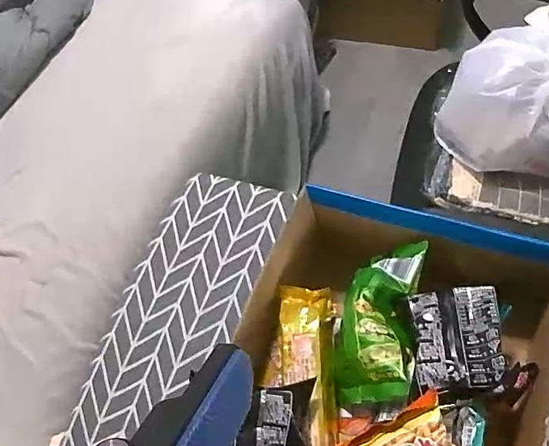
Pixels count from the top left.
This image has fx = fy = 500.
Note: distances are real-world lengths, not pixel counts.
Work out how far point (524, 273) is from point (1, 318).
The distance is about 90 cm.
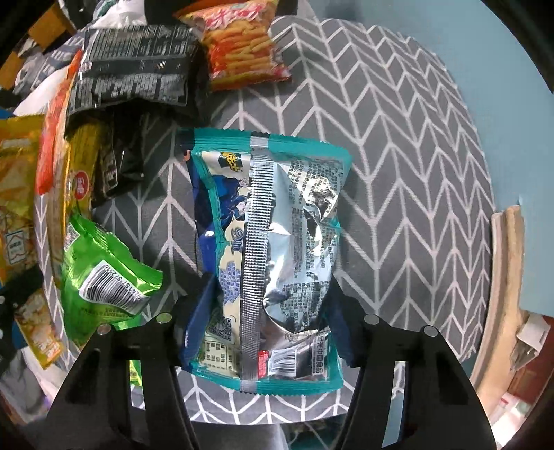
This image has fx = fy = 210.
Work out how far point (231, 51) is from point (444, 208).
The distance is about 20 cm.
